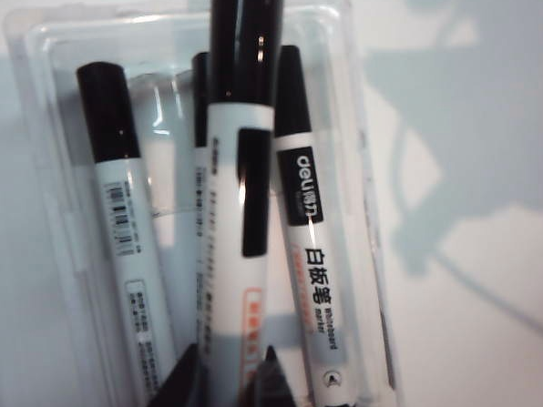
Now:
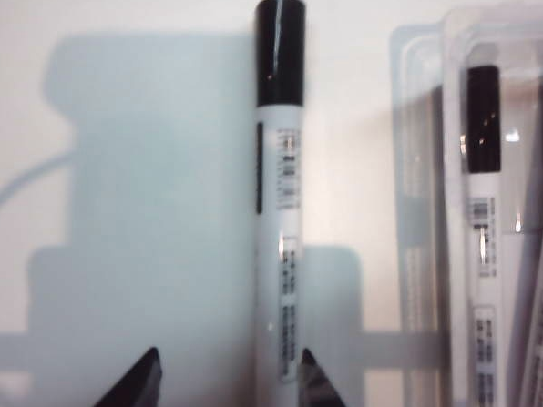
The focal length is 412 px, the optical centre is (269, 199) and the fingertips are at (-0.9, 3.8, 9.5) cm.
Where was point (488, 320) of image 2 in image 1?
[139, 293]
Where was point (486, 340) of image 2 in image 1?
[140, 311]
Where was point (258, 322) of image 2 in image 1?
out of view
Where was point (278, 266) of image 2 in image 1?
out of view
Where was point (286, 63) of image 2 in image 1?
out of view
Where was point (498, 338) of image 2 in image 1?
[153, 307]
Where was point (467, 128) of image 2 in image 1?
[84, 121]
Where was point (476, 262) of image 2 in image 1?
[116, 241]
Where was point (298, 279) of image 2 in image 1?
out of view
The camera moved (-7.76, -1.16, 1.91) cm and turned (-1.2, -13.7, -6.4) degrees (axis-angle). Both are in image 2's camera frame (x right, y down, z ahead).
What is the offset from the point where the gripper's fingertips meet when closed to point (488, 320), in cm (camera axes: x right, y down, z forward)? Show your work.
Match in image 1: (139, 293)
Lens distortion: small
Without the rotation = (139, 293) rotated by (1.2, 13.7, 6.4) degrees = (233, 271)
Shift in x = 233 − 488 = -255 px
Pixels from centre = 233 − 269 = -36 px
Depth = (focal length × move right − pixels from centre × move ahead) ÷ shift = (412 × (-7.76) − (-36) × 1.91) ÷ (-255) = (-3197.12 − (-68.76)) ÷ (-255) = -3128.36 ÷ (-255) = 12.3 cm
Right of the camera = (x − centre x) × depth ÷ focal length = (488 − 269) × 12.3 ÷ 412 = 6.5 cm
Down from the camera = (y − centre y) × depth ÷ focal length = (320 − 199) × 12.3 ÷ 412 = 3.6 cm
From the fingertips = (right, down, depth) − fingertips = (6.5, 3.6, 12.3) − (-0.9, 3.8, 9.5) = (7.4, -0.2, 2.8) cm
If I closed now, would that point be between the fingertips? no
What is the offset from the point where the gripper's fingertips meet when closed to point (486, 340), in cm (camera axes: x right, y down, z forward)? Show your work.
Match in image 1: (140, 311)
Lens distortion: small
Without the rotation = (140, 311) rotated by (1.2, 13.7, 6.4) degrees = (232, 288)
Shift in x = 232 − 486 = -254 px
Pixels from centre = 232 − 269 = -37 px
Depth = (focal length × move right − pixels from centre × move ahead) ÷ shift = (412 × (-7.76) − (-37) × 1.91) ÷ (-254) = (-3197.12 − (-70.67)) ÷ (-254) = -3126.45 ÷ (-254) = 12.3 cm
Right of the camera = (x − centre x) × depth ÷ focal length = (486 − 269) × 12.3 ÷ 412 = 6.5 cm
Down from the camera = (y − centre y) × depth ÷ focal length = (340 − 199) × 12.3 ÷ 412 = 4.2 cm
From the fingertips = (right, down, depth) − fingertips = (6.5, 4.2, 12.3) − (-0.9, 3.8, 9.5) = (7.4, 0.4, 2.8) cm
If I closed now, would that point be between the fingertips? no
